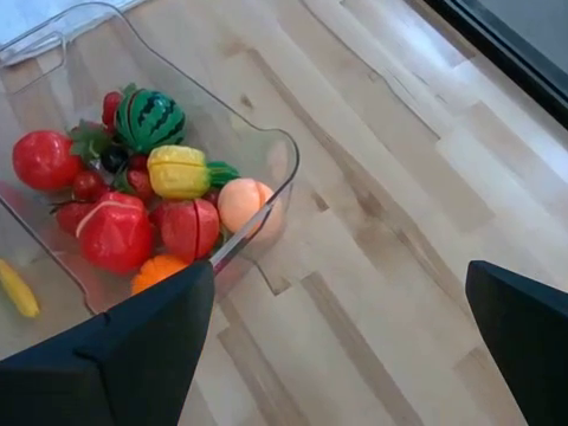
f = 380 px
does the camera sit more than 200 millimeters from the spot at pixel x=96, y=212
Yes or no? yes
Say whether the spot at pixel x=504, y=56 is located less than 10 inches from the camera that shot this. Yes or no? no
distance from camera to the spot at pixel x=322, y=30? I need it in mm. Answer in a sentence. The spot at pixel x=322, y=30 has a depth from the camera of 469 millimeters.
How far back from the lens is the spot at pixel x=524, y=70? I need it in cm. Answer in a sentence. In camera coordinates, the spot at pixel x=524, y=70 has a depth of 40.9 centimeters.
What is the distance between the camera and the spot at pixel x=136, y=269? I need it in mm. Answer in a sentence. The camera sees the spot at pixel x=136, y=269 at a depth of 315 millimeters.
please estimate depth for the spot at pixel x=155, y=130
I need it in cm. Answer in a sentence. In camera coordinates, the spot at pixel x=155, y=130 has a depth of 34.9 centimeters.
